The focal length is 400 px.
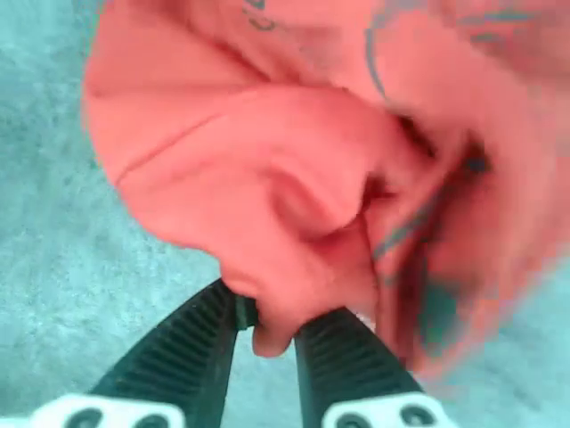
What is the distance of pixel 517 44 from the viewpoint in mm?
147

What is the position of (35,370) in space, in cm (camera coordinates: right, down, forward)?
(-13.6, 8.2, 21.1)

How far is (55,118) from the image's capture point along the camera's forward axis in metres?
0.17

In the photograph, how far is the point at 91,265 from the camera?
190mm

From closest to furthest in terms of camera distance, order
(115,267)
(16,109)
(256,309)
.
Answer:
(256,309) → (16,109) → (115,267)

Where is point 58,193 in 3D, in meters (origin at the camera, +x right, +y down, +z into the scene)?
(-0.103, -0.009, 0.177)

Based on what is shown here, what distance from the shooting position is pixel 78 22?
0.496 ft

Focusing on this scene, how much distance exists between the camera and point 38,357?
20.9 centimetres

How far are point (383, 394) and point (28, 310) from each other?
7.43 inches

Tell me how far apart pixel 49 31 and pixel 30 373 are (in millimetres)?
171

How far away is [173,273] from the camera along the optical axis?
0.19 meters

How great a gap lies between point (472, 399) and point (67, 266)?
22.0 centimetres

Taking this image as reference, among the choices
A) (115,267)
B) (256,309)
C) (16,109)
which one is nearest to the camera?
(256,309)

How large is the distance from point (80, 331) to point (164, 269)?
57 millimetres

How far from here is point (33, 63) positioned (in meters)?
0.16

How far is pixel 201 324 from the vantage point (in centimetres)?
10.4

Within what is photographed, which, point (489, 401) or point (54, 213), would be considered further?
point (489, 401)

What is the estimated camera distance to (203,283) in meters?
0.20

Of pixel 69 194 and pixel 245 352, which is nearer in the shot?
pixel 69 194

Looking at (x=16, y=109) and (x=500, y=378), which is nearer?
(x=16, y=109)

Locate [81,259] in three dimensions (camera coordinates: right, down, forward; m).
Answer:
(-0.099, 0.021, 0.189)
